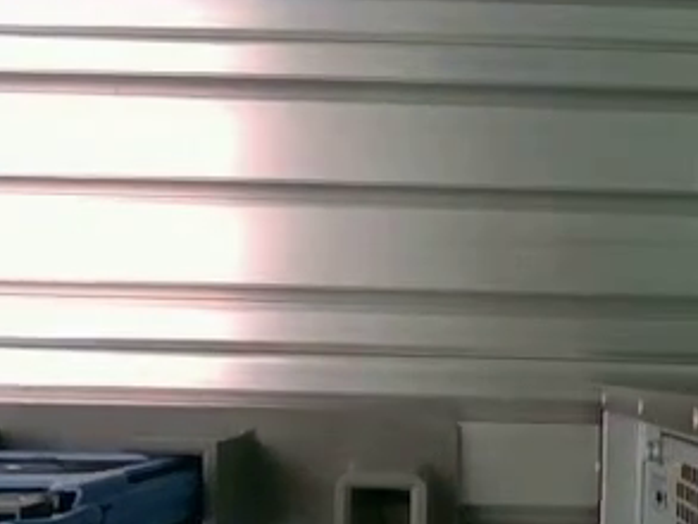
The spot at x=384, y=291 is at a depth of 14.1 inches.
The camera sees the spot at x=246, y=472 at a depth of 13.5 inches.
Taking depth into account, the spot at x=84, y=482 and the spot at x=8, y=22 are 8.6 inches apart.
